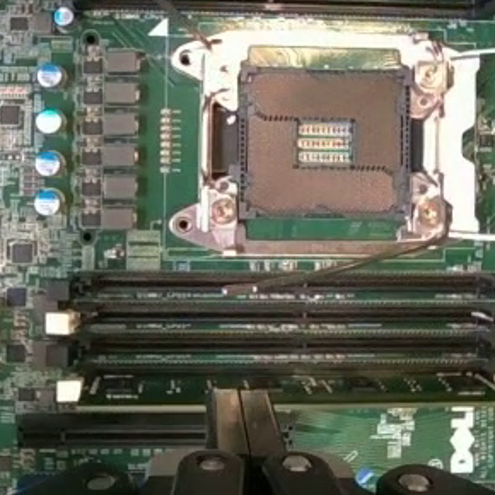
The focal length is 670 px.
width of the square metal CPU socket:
2 in.
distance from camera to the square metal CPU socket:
9 in.
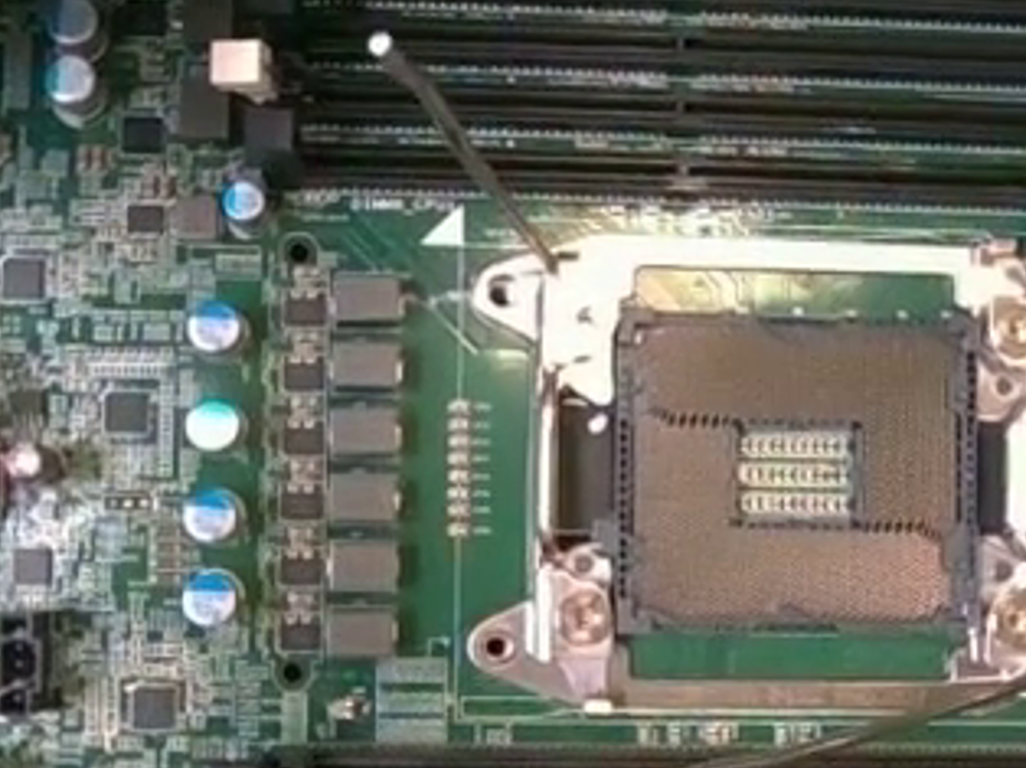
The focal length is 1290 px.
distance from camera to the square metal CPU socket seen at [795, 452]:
8 in.
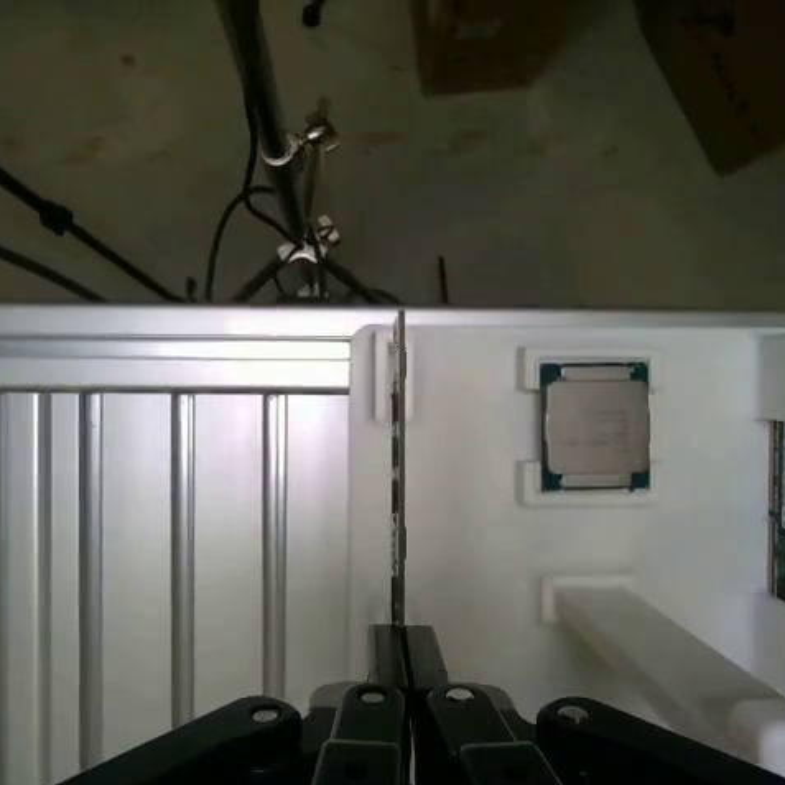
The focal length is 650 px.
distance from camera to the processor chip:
10 in.
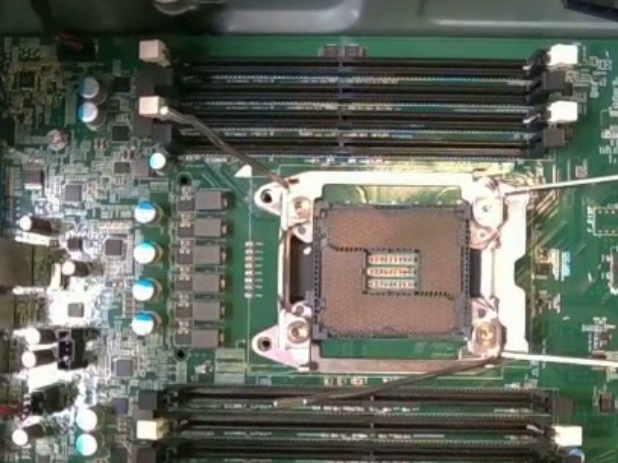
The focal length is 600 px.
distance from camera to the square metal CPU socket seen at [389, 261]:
9 in.
